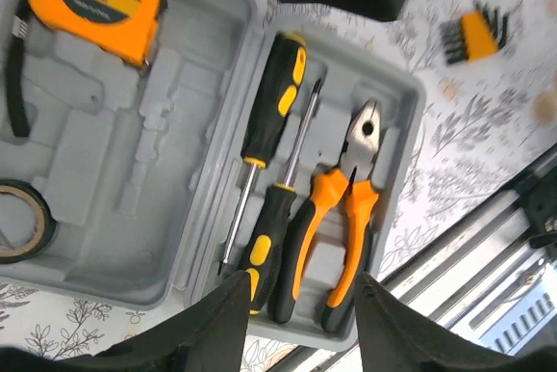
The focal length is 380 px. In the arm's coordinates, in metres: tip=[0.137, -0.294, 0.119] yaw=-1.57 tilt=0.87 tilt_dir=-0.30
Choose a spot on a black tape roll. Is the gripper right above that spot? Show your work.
Black tape roll: at (19, 219)
Spot straight below the gripper: (256, 255)
Offset right in the image ≈ -0.128 m
Offset up in the image ≈ 0.022 m
Image right, in the arm's axes = (cos(yaw), sin(yaw)) = (cos(-1.57), sin(-1.57)) = (0.001, -1.000)
Image up, in the arm's axes = (-sin(yaw), cos(yaw)) = (1.000, 0.001)
Move = offset right · image right + offset up · image up = -0.128 · (0.001, -1.000) + 0.022 · (1.000, 0.001) = (0.022, 0.128) m
Target = tip + move = (0.137, -0.294) + (0.022, 0.128) = (0.159, -0.166) m
Distance to move = √(0.022² + 0.128²) = 0.130 m
Lined up (within 0.02 m)? 0.130 ≥ 0.02, so no
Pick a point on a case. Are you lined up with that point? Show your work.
Case: at (106, 190)
Spot straight below the gripper: (256, 255)
Offset right in the image ≈ -0.085 m
Offset up in the image ≈ 0.039 m
Image right, in the arm's axes = (cos(yaw), sin(yaw)) = (cos(-1.57), sin(-1.57)) = (0.001, -1.000)
Image up, in the arm's axes = (-sin(yaw), cos(yaw)) = (1.000, 0.001)
Move = offset right · image right + offset up · image up = -0.085 · (0.001, -1.000) + 0.039 · (1.000, 0.001) = (0.039, 0.085) m
Target = tip + move = (0.137, -0.294) + (0.039, 0.085) = (0.176, -0.209) m
Distance to move = √(0.039² + 0.085²) = 0.094 m
Lined up (within 0.02 m)? 0.094 ≥ 0.02, so no
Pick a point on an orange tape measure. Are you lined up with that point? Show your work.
Orange tape measure: at (96, 21)
Spot straight below the gripper: (256, 255)
Offset right in the image ≈ -0.085 m
Offset up in the image ≈ 0.127 m
Image right, in the arm's axes = (cos(yaw), sin(yaw)) = (cos(-1.57), sin(-1.57)) = (0.001, -1.000)
Image up, in the arm's axes = (-sin(yaw), cos(yaw)) = (1.000, 0.001)
Move = offset right · image right + offset up · image up = -0.085 · (0.001, -1.000) + 0.127 · (1.000, 0.001) = (0.127, 0.085) m
Target = tip + move = (0.137, -0.294) + (0.127, 0.085) = (0.264, -0.209) m
Distance to move = √(0.127² + 0.085²) = 0.153 m
Lined up (within 0.02 m)? 0.153 ≥ 0.02, so no
